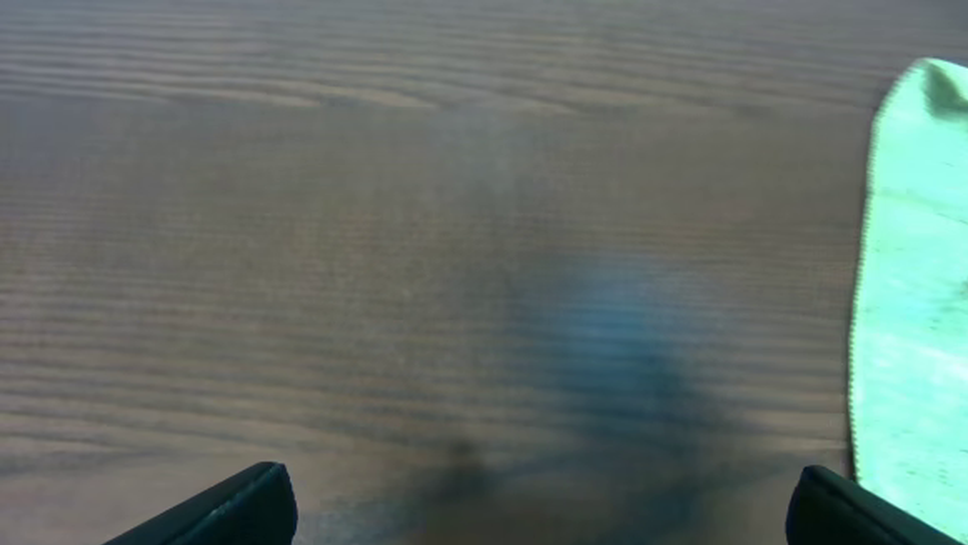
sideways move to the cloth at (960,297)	right: 184 millimeters
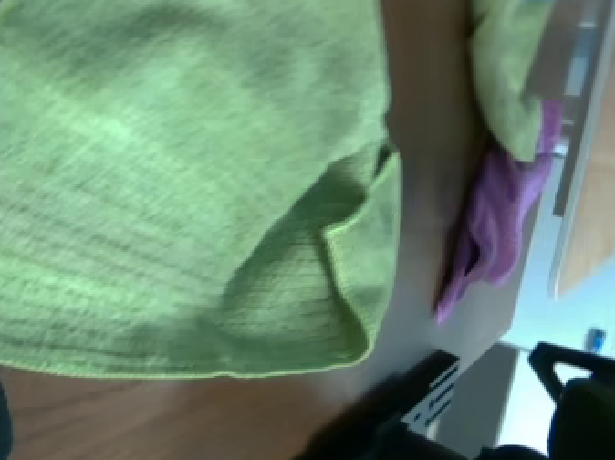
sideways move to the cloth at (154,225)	left: 51 millimeters
